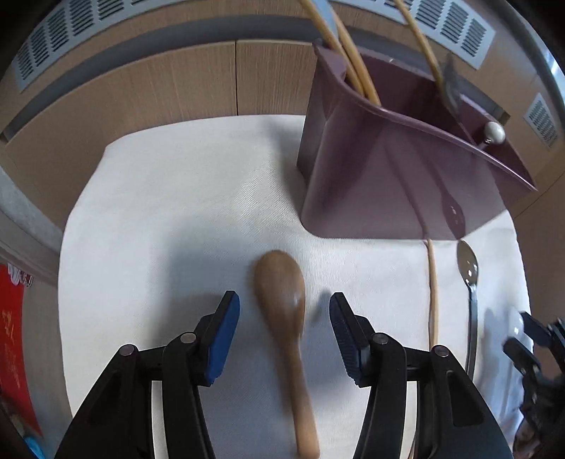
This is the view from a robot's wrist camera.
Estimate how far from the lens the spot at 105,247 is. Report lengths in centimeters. The spot at 105,247 sits about 13.1 centimeters away.
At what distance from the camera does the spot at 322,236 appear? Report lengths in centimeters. The spot at 322,236 sits about 14.6 centimeters away.
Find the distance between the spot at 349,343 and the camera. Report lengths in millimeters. The spot at 349,343 sits about 79 millimeters away.
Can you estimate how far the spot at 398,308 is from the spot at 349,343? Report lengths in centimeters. Around 7.8 centimeters, point to point.
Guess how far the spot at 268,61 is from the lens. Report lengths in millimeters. It's 157 millimeters away.
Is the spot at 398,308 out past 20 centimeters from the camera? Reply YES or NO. NO
